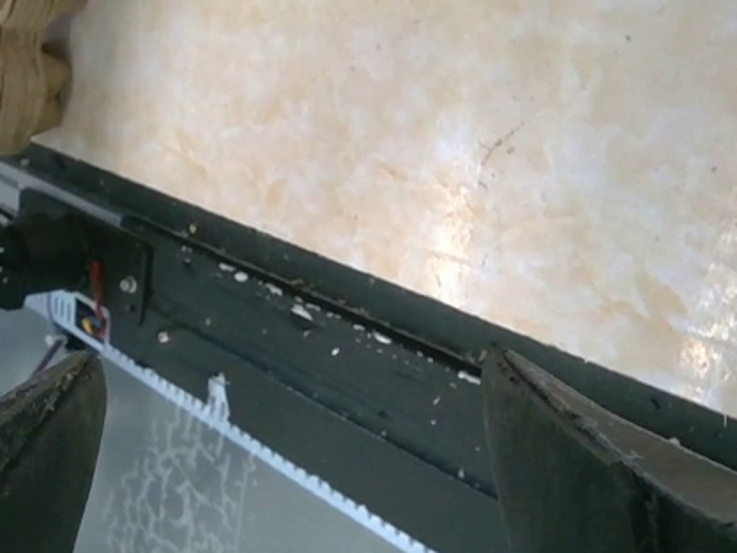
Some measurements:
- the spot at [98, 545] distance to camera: 27.9 inches
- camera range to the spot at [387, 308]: 18.5 inches
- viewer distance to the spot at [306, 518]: 20.9 inches
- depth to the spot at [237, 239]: 21.4 inches
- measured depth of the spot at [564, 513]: 4.2 inches
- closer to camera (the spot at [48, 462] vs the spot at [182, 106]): the spot at [48, 462]
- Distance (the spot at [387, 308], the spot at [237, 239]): 5.4 inches
